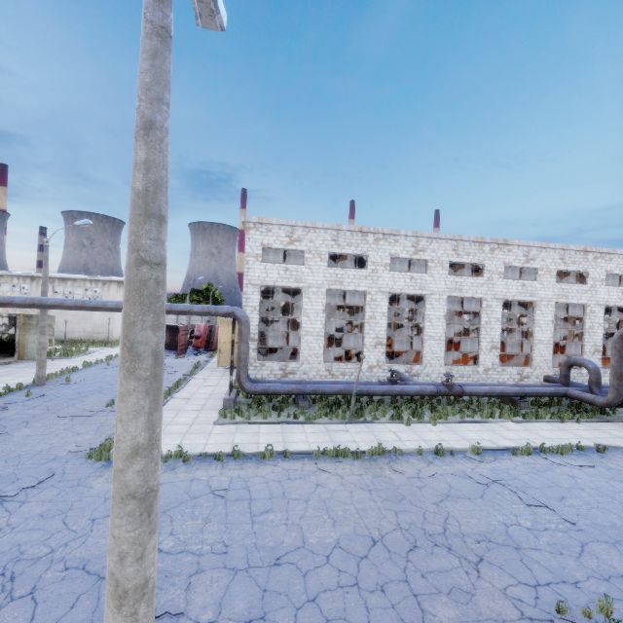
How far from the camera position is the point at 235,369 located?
26.8 meters

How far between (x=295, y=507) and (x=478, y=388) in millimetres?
14350

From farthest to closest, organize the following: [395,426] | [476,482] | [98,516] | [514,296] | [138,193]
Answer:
[514,296]
[395,426]
[476,482]
[98,516]
[138,193]

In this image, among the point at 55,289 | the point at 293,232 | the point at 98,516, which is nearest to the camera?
the point at 98,516

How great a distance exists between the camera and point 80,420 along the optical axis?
13906 millimetres

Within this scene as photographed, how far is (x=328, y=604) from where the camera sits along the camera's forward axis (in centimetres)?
571

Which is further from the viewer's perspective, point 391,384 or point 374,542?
point 391,384

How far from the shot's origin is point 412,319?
62531 millimetres

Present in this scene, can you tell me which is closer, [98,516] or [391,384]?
[98,516]

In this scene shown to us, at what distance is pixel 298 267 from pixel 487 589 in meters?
17.8

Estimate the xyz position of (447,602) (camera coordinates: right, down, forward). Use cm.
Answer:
(256, 548, 588)

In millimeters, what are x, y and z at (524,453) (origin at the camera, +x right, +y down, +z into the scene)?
(8508, 5666, 12461)

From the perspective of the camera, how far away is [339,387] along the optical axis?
17.2 m

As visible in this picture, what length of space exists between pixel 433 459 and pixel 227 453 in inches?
300

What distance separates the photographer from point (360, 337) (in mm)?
37812

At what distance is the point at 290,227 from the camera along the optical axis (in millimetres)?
21094

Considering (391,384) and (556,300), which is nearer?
(391,384)

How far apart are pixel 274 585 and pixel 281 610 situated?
0.53 m

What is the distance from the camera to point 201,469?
1020 cm

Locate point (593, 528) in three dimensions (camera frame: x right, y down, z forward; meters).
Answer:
(7.42, 5.70, 8.20)

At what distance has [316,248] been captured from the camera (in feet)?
70.1

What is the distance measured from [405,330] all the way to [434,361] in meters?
52.2

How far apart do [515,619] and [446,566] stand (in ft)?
4.45
